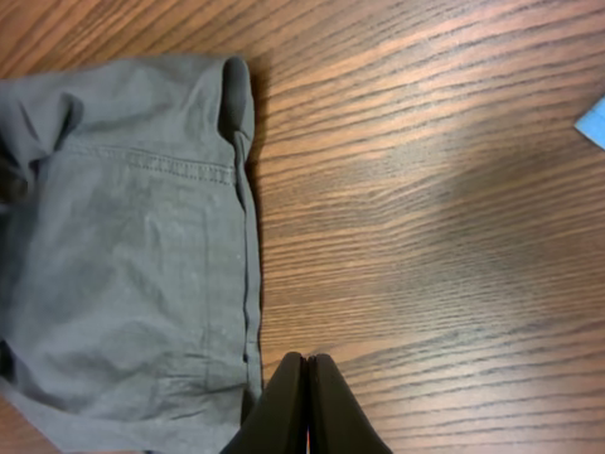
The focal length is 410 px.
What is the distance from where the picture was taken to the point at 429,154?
0.705 ft

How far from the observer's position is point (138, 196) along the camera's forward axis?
0.282 meters

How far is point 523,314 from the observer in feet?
0.716

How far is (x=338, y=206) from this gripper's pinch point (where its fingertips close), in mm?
155

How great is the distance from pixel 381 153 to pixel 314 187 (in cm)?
4.4

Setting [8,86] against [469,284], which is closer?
[469,284]

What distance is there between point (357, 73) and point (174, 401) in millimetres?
269

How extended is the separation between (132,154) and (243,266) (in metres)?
0.106

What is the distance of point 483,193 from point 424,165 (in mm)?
33

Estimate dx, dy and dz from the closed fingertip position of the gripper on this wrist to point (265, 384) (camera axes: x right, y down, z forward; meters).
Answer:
(-0.028, 0.079, 0.202)

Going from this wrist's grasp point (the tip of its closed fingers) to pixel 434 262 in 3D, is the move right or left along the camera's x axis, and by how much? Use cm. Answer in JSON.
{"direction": "right", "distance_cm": 7.3}

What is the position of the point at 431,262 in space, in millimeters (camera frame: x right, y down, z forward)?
(73, 20, 229)

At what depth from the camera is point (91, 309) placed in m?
0.318

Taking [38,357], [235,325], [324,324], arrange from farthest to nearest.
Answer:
[38,357]
[235,325]
[324,324]

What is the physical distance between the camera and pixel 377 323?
0.252 metres

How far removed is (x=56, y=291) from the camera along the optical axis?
329 millimetres

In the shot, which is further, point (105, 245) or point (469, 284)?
point (105, 245)

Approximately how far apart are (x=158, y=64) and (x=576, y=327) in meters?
0.279

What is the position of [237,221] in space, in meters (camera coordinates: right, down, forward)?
(-0.042, -0.004, 0.265)

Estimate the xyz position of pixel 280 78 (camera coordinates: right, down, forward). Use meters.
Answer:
(-0.012, -0.085, 0.234)

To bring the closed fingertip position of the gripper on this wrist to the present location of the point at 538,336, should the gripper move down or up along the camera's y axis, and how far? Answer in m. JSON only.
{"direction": "down", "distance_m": 0.024}

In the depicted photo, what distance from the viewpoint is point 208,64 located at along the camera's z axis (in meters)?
0.239

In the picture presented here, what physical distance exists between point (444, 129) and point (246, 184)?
12.0 cm

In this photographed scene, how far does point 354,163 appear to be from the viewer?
0.756 feet

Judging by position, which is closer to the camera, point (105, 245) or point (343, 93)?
point (343, 93)

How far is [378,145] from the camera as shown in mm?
223

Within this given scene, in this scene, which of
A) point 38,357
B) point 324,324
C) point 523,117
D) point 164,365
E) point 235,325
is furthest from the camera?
point 38,357
